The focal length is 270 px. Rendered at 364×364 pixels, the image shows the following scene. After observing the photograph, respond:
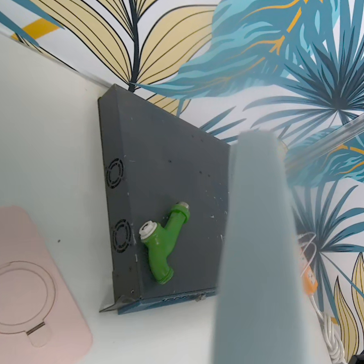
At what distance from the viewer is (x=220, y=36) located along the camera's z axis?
1.494 feet

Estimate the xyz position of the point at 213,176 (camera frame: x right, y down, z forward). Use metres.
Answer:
(0.061, -0.010, 0.512)

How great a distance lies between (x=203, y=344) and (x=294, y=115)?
20.73 inches

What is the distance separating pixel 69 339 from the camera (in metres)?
0.284

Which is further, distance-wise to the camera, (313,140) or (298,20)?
(313,140)

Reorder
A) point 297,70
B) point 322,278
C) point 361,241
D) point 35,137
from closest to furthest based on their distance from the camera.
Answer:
point 35,137
point 297,70
point 361,241
point 322,278

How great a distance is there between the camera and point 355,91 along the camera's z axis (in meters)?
0.611

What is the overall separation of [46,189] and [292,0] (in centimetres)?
42.6

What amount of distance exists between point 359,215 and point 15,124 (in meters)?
0.743

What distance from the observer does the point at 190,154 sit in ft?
1.605

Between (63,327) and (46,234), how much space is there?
0.089m

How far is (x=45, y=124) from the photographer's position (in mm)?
385

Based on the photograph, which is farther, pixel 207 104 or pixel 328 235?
pixel 328 235

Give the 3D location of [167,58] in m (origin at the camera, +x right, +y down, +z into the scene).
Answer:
(-0.018, -0.190, 0.481)

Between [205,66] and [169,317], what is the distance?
0.387 metres

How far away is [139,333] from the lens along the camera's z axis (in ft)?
1.108

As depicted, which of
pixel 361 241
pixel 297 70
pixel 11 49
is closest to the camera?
pixel 11 49

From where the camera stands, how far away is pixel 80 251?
1.113 ft

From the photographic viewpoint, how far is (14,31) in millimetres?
428

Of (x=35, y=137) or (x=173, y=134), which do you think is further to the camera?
(x=173, y=134)

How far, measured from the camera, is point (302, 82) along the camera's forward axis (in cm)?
56.3

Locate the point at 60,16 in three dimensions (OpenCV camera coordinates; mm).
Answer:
(-147, -199, 414)

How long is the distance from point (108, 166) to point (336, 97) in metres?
0.547
